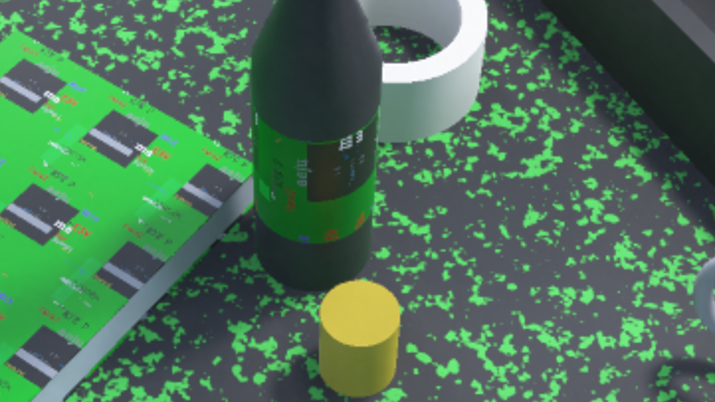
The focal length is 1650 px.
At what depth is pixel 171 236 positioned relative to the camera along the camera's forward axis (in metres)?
0.820

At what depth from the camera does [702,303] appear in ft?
2.579

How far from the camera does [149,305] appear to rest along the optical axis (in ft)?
2.697

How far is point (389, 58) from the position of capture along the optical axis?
93.8 centimetres

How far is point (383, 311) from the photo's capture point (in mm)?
775

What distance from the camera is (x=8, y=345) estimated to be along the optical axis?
0.776m

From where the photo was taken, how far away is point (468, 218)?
2.845 ft
